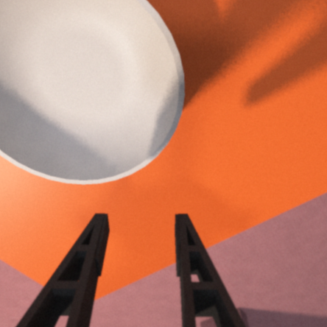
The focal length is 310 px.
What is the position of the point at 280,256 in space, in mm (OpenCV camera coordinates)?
(479, 379, 1289)

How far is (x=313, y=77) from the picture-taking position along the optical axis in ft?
0.603

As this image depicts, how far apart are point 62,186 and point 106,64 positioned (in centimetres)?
9.9

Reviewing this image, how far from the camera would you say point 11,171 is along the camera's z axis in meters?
0.220

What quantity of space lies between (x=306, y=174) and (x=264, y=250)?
3.736 feet

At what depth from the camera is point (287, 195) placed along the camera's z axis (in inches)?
9.30

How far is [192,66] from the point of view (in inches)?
7.05

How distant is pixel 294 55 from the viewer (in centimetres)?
17.6

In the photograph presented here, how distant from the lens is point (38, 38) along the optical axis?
0.541 ft

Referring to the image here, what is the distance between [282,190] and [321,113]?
6.3 centimetres

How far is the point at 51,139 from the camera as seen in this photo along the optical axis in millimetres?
193

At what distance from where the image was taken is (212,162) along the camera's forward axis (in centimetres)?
21.8

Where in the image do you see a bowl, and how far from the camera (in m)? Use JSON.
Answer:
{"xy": [65, 77], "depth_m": 0.177}

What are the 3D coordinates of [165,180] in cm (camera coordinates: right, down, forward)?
(0.1, 1.3, 22.6)
